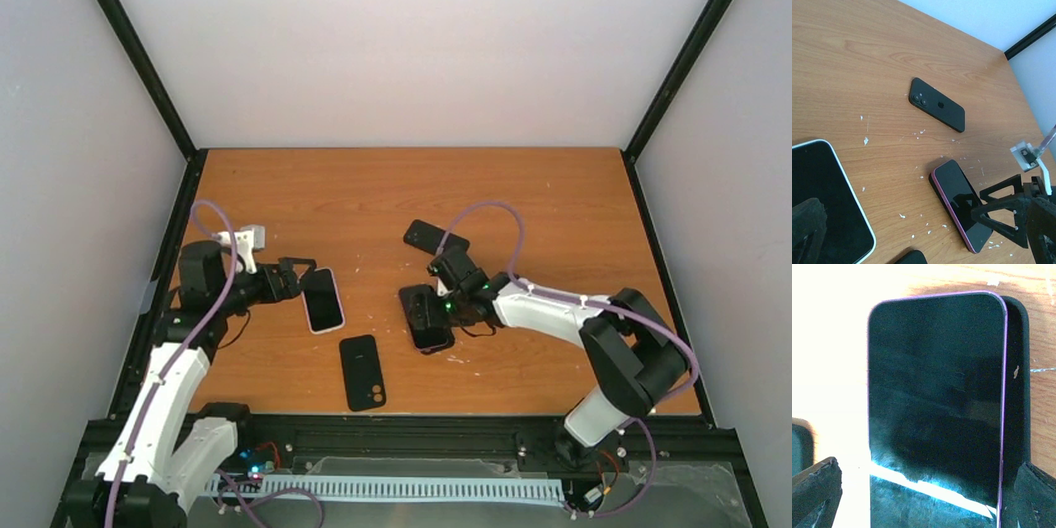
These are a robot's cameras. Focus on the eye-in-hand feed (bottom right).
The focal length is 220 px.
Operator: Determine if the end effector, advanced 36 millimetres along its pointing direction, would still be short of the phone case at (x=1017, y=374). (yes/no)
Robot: No.
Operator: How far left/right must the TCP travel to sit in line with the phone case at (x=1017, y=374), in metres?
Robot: Estimate: 0.038 metres right.
